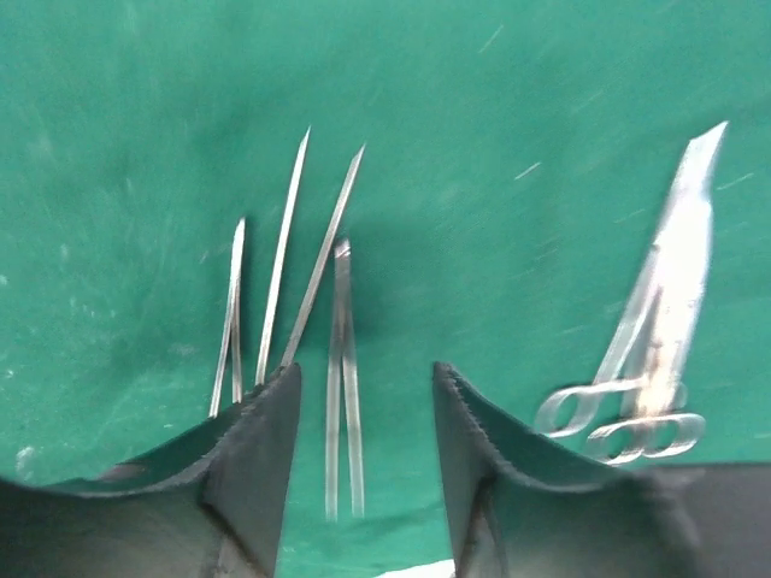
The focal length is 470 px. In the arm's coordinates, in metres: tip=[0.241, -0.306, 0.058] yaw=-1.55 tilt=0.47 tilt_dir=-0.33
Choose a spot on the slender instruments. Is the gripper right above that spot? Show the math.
Slender instruments: at (342, 363)
Where the gripper would land: (355, 323)
Gap right in the picture ≈ -0.005 m
Gap up in the picture ≈ -0.017 m
Picture right, in the arm's axes = (cos(yaw), sin(yaw)) = (cos(-1.55), sin(-1.55)) = (0.021, -1.000)
Picture up, in the arm's axes = (-sin(yaw), cos(yaw)) = (1.000, 0.021)
Move = gap right × picture right + gap up × picture up = -0.005 × (0.021, -1.000) + (-0.017) × (1.000, 0.021) = (-0.017, 0.005) m
Goal = tip + move = (0.241, -0.306) + (-0.017, 0.005) = (0.224, -0.301) m
Length of the move = √((-0.017)² + 0.005²) = 0.018 m
Lined up (within 0.02 m)? 0.018 < 0.02, so yes
